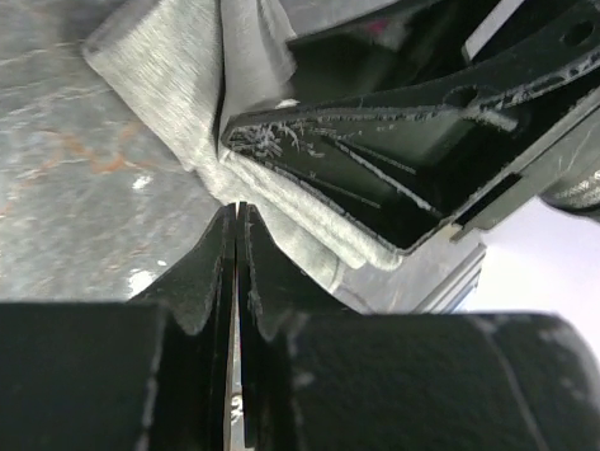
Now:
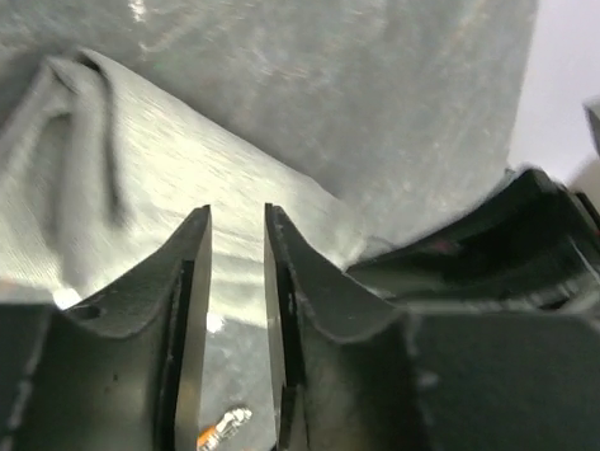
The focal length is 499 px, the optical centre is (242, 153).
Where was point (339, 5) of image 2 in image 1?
hidden
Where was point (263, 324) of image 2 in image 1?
hidden
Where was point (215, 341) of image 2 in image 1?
hidden
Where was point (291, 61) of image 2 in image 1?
hidden
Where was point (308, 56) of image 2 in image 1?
hidden
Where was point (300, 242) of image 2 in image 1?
on the gripper
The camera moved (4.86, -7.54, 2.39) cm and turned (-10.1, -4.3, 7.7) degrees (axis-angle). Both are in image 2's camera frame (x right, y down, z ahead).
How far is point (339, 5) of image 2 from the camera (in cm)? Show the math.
Match in image 1: hidden, so can't triangulate
Depth by eye: about 29.4 cm
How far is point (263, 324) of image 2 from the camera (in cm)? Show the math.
Match in image 1: hidden, so can't triangulate
Depth by eye: about 32.0 cm
